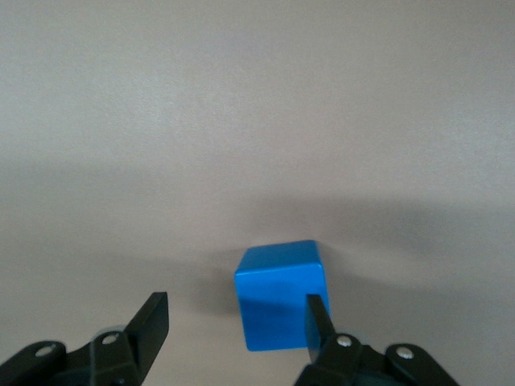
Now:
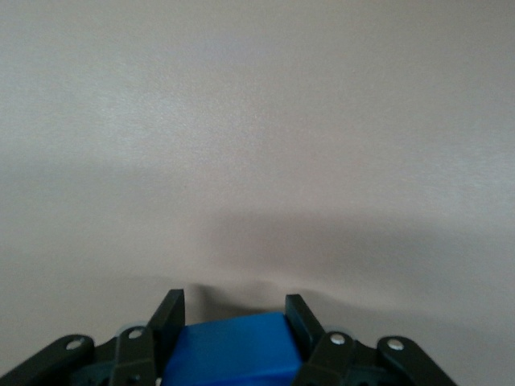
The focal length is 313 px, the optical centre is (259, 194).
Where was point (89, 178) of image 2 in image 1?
[216, 165]
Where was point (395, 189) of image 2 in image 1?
[474, 156]
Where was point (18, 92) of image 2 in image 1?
[153, 99]
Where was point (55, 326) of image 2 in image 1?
[195, 286]
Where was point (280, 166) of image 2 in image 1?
[376, 144]
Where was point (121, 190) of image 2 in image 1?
[244, 173]
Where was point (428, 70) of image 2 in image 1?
[501, 52]
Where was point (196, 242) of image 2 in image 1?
[309, 211]
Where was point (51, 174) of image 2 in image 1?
[185, 164]
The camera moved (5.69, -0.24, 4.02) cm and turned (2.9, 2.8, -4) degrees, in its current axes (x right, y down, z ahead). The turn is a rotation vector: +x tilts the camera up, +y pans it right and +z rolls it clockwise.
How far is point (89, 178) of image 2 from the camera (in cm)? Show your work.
In image 1: (216, 165)
Lens distortion: small
Without the rotation = (216, 165) rotated by (-2.9, -2.8, 4) degrees = (202, 177)
Parallax in x = 202 - 89 = 113 px
Pixels from centre = 202 - 259 = -57 px
Depth = (focal length × move right - pixels from centre × move ahead) / parallax = (313 × 5.69 - (-57) × 4.02) / 113 = (1780.97 - (-229.14)) / 113 = 2010.11 / 113 = 17.8 cm
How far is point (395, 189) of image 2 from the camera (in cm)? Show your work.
In image 1: (474, 156)
Lens distortion: small
Without the rotation = (474, 156) rotated by (-2.9, -2.8, 4) degrees = (453, 187)
Parallax in x = 453 - 395 = 58 px
Pixels from centre = 453 - 259 = 194 px
Depth = (focal length × move right - pixels from centre × move ahead) / parallax = (313 × 5.69 - 194 × 4.02) / 58 = (1780.97 - 779.88) / 58 = 1001.09 / 58 = 17.3 cm
